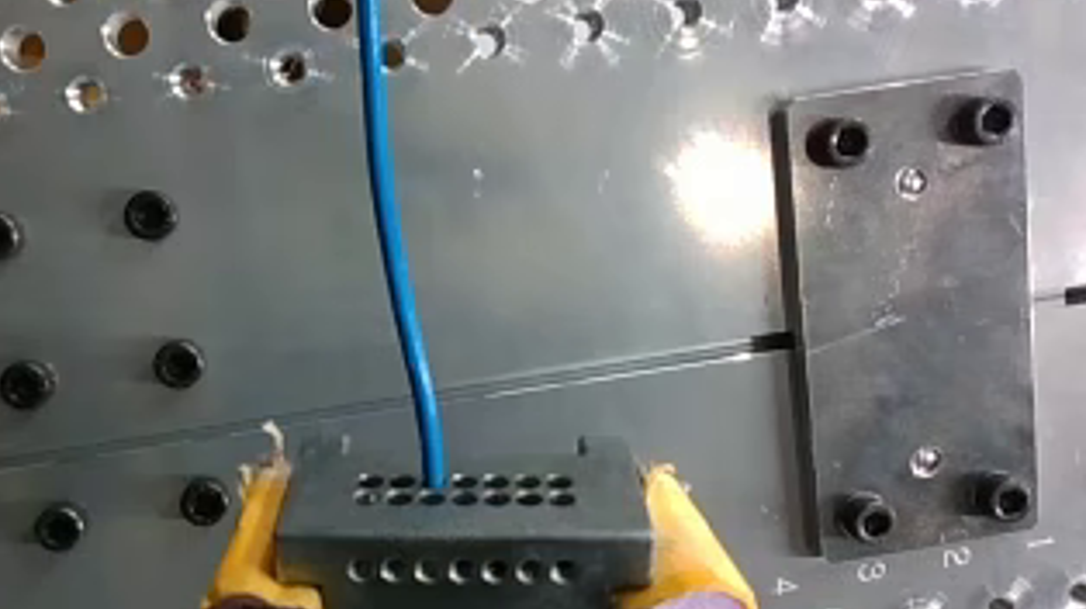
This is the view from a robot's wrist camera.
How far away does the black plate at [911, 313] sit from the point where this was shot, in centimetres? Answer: Roughly 22.1 cm
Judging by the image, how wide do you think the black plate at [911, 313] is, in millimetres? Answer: Roughly 52 mm
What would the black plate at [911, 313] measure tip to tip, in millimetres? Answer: Roughly 99 mm
